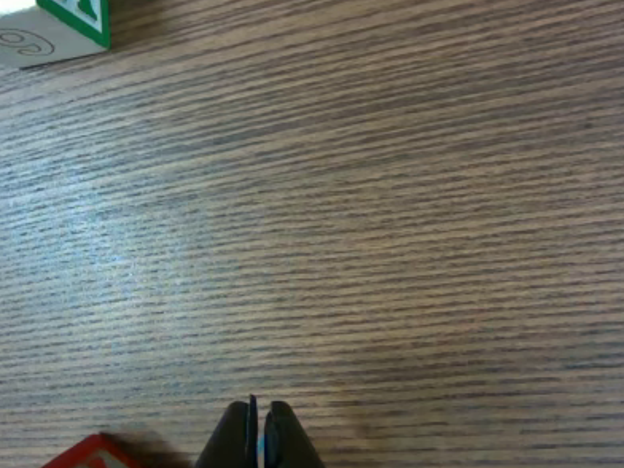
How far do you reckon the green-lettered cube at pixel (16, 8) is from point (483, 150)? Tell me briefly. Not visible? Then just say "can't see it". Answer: The estimated distance from point (483, 150) to the green-lettered cube at pixel (16, 8) is 4.1 inches.
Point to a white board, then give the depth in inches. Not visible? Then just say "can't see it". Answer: can't see it
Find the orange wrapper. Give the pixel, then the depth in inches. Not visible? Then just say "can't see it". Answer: can't see it
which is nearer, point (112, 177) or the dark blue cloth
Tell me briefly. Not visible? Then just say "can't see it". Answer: can't see it
